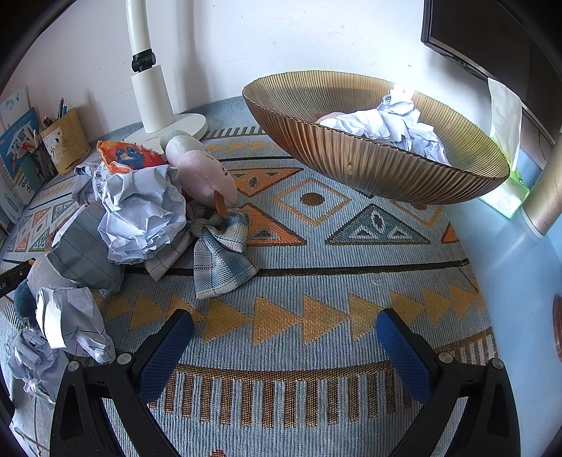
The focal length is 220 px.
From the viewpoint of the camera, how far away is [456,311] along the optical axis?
0.351 feet

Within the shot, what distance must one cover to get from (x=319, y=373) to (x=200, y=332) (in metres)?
0.067

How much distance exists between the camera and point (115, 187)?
0.089 m

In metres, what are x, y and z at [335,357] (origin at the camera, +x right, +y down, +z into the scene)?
(0.028, 0.059, 0.098)

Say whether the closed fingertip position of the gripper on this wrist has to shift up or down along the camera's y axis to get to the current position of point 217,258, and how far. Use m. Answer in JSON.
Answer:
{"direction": "up", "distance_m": 0.027}

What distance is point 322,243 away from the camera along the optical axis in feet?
0.467

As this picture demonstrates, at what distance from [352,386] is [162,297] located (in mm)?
121

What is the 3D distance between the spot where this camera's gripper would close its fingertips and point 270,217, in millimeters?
63

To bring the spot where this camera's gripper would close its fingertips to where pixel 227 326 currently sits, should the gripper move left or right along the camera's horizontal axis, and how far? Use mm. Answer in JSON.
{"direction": "left", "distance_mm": 30}

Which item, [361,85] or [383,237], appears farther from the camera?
[361,85]

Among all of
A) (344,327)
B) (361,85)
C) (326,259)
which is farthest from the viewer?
(361,85)

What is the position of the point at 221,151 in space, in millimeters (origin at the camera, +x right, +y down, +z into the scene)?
(-65, -101, 218)

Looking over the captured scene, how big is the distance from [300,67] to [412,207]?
10.03 inches

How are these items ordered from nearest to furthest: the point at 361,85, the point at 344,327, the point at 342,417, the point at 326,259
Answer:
the point at 342,417 → the point at 344,327 → the point at 326,259 → the point at 361,85

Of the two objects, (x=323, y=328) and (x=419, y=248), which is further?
(x=419, y=248)

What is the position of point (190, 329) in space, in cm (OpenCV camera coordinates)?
(-4.8, 4.6, 10.3)

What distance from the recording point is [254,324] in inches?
4.36

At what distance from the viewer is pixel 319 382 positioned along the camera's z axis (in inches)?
3.56

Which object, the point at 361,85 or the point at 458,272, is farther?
the point at 361,85

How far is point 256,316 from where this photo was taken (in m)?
0.113

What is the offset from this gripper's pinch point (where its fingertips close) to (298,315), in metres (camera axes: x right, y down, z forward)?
(0.008, 0.003, -0.015)

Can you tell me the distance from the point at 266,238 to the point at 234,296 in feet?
0.149

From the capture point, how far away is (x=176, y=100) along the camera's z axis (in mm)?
270

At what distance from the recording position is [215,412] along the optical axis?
79 millimetres

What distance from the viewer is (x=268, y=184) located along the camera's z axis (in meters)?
0.179

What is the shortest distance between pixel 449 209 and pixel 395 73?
0.237 m

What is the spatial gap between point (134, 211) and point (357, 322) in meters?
0.136
